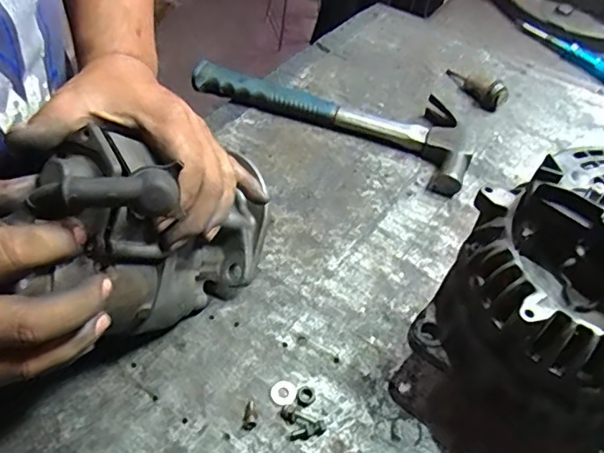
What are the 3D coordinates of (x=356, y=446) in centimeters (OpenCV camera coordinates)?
(3.9, 15.7, 38.0)

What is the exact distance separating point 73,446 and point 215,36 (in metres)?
2.331

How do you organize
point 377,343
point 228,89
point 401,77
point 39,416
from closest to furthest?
point 39,416
point 377,343
point 228,89
point 401,77

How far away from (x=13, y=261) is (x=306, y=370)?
231 mm

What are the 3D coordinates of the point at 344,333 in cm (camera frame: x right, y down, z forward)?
(3.6, 8.9, 44.0)

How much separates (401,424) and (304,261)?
0.537ft

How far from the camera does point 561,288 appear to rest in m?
0.298

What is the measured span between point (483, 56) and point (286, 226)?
0.434 metres

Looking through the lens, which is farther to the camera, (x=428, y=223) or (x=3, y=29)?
(x=428, y=223)

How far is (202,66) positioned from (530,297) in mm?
479

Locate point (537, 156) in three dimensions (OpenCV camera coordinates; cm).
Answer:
(27.2, -8.1, 61.6)

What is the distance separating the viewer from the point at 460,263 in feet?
1.131

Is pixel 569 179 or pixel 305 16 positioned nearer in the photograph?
pixel 569 179

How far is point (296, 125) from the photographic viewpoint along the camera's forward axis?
614mm

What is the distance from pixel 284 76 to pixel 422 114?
18.0 centimetres

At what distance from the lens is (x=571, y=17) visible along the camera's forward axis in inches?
32.57

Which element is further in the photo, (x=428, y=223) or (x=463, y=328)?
(x=428, y=223)

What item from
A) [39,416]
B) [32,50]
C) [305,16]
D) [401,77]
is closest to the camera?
[32,50]

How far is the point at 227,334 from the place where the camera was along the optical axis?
432mm

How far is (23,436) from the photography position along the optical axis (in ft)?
1.204

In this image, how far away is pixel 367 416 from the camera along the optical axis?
0.395 metres

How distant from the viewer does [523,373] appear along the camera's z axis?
30.9cm

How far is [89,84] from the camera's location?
35.4 cm
